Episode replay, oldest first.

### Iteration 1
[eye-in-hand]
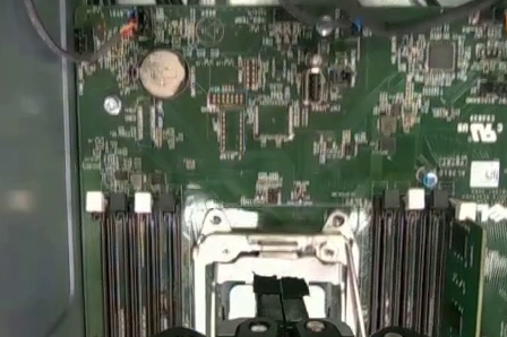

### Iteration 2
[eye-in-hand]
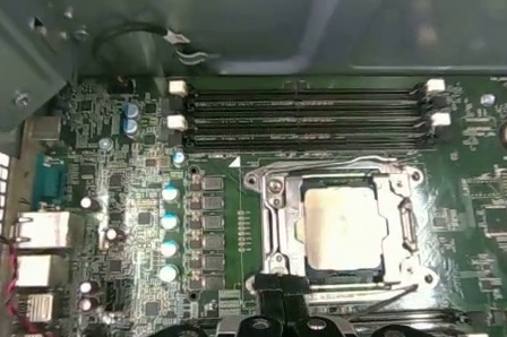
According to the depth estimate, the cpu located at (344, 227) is 0.242 m from the camera.
